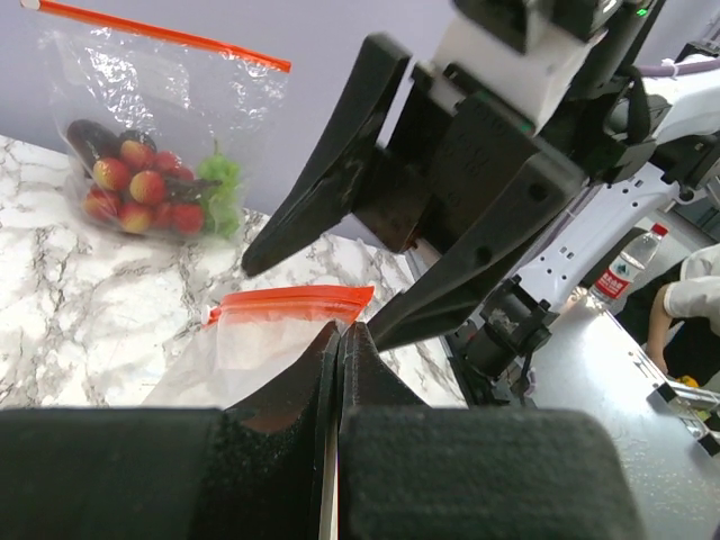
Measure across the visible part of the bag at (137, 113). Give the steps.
Real size ≈ 22.2 cm
Opposite edges: (110, 226), (158, 28)
Size in pixels = √((158 − 110)² + (226 − 28)²) = 204 px
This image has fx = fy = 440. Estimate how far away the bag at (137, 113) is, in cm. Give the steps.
Distance = focal length × real size ÷ size in pixels = 440 × 22.2 ÷ 204 = 47.9 cm
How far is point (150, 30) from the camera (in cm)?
46.1
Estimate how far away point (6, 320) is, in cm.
37.9
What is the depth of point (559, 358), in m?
0.775
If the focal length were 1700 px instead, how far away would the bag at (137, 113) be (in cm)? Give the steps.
Distance = focal length × real size ÷ size in pixels = 1700 × 22.2 ÷ 204 = 185.0 cm
